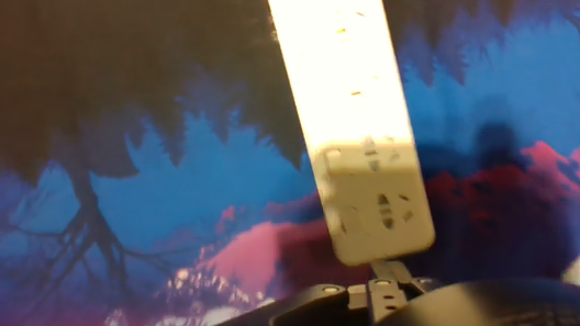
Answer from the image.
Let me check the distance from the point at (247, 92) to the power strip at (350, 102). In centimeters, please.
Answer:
My estimate is 8 cm.
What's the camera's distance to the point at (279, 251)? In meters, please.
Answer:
Looks like 0.38 m.
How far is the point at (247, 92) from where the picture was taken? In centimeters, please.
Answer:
36 cm from the camera.
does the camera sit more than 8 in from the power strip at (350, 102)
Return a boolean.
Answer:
true
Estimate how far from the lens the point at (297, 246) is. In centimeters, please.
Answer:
The point at (297, 246) sits about 38 cm away.
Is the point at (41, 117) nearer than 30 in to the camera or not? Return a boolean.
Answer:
true
